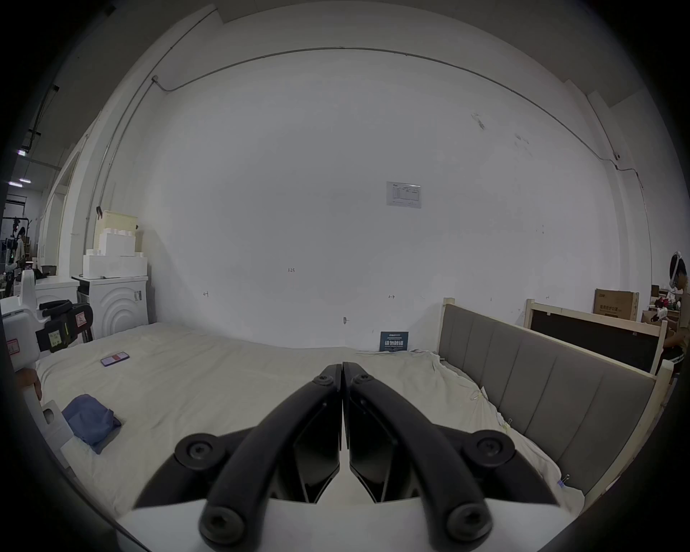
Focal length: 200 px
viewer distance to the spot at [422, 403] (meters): 0.598
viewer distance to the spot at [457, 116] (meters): 1.173
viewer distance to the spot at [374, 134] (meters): 1.184
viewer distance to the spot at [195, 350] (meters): 0.867
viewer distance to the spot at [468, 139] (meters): 1.176
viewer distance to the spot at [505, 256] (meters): 1.195
